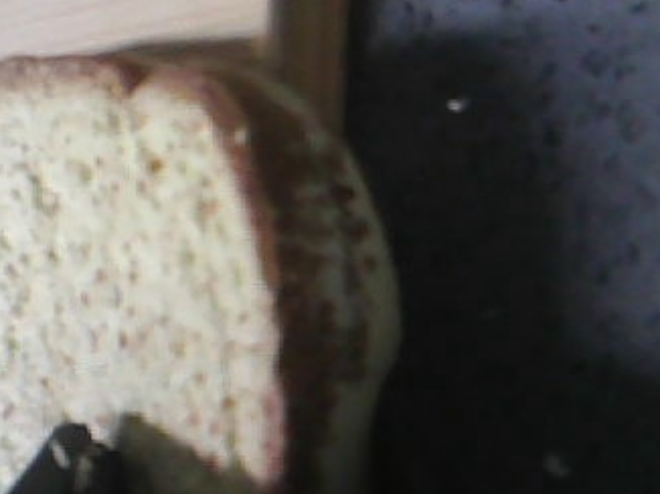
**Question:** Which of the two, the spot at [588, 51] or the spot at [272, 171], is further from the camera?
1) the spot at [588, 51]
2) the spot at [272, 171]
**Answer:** 1)

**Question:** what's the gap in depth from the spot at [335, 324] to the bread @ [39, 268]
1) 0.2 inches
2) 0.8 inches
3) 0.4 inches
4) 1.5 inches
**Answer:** 4)

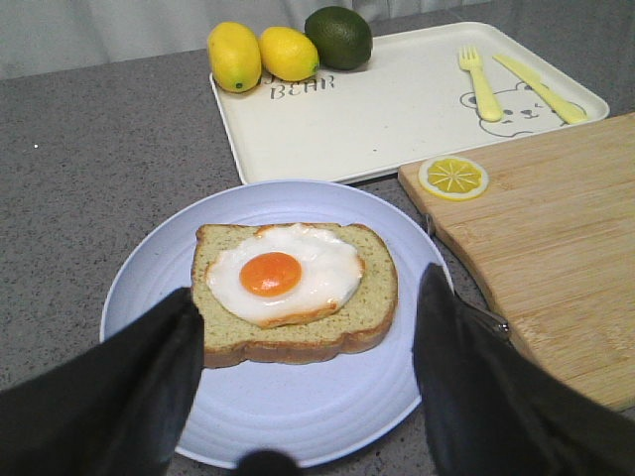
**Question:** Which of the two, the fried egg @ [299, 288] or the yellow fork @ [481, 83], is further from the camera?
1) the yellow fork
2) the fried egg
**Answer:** 1)

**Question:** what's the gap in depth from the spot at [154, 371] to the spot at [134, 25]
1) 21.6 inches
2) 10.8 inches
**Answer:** 1)

